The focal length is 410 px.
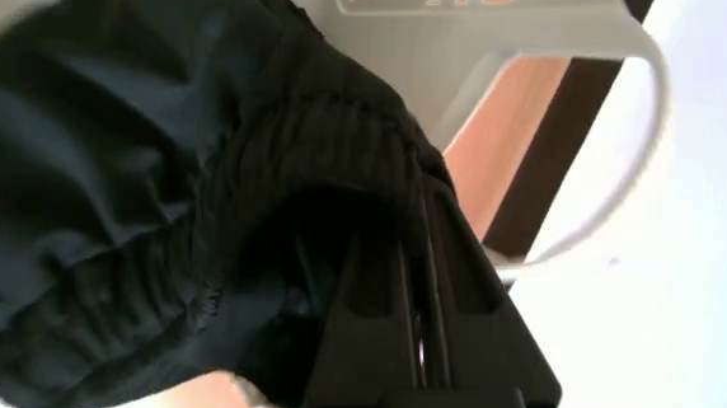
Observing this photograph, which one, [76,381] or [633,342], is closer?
[76,381]

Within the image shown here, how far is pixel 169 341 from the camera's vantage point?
0.163m

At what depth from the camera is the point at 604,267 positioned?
51.3 cm

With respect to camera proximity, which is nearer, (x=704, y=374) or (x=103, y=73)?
(x=103, y=73)

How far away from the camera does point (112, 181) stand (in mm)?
164

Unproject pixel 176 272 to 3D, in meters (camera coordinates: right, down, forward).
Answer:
(-0.068, 0.025, 0.154)

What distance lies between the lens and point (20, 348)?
0.518 ft

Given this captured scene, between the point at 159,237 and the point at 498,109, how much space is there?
569 mm

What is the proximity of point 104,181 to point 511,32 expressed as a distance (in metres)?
0.232

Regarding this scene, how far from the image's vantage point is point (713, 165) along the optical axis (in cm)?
45.0

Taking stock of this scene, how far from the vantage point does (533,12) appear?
0.244m

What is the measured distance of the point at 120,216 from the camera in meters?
0.162

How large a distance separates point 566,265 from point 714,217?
17.6 centimetres

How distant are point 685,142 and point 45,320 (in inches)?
24.12

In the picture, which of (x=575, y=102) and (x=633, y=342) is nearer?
(x=633, y=342)

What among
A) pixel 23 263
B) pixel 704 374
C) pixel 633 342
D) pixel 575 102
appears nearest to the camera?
pixel 23 263

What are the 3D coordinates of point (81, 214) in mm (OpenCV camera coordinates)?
(-107, 4, 162)

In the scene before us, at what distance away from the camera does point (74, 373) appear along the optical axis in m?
0.162

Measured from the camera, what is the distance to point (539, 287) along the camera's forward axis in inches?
22.96

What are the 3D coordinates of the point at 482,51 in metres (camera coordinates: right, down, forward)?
(0.078, -0.099, 0.268)

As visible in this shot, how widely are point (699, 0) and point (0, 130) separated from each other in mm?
730

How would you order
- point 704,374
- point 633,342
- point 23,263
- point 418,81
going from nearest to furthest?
point 23,263, point 418,81, point 704,374, point 633,342

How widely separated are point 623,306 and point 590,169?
20.1cm
